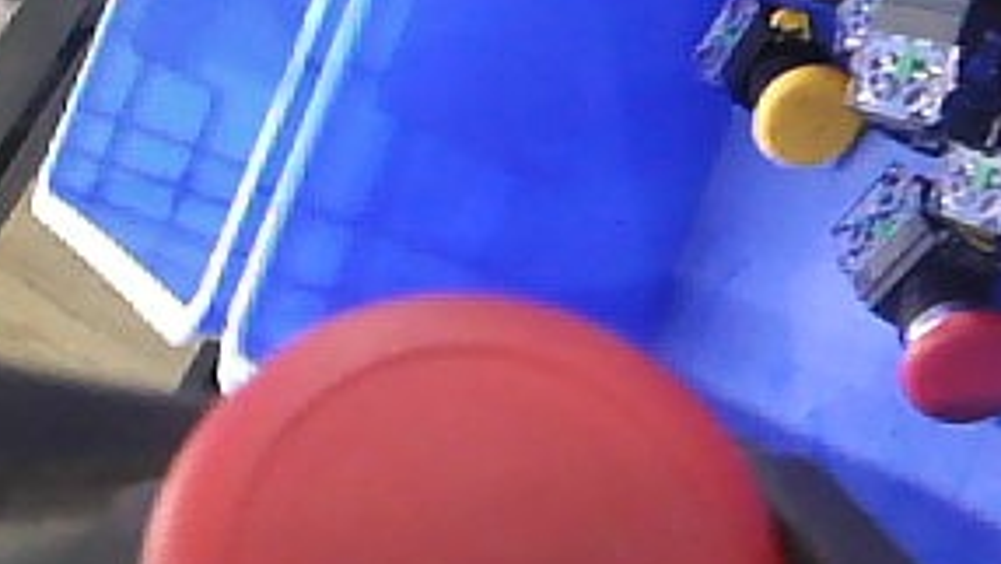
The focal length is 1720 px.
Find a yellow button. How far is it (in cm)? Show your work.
Location: (803, 120)
Opposite edges: (808, 68), (808, 162)
Span in pixels = 162 - 68 = 94 px
Real span ≈ 3.3 cm
Distance from the camera = focal length × real span / span in pixels = 1720 × 3.3 / 94 = 60.4 cm
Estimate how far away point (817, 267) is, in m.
0.582
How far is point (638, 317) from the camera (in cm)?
65.8
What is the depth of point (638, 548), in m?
0.092
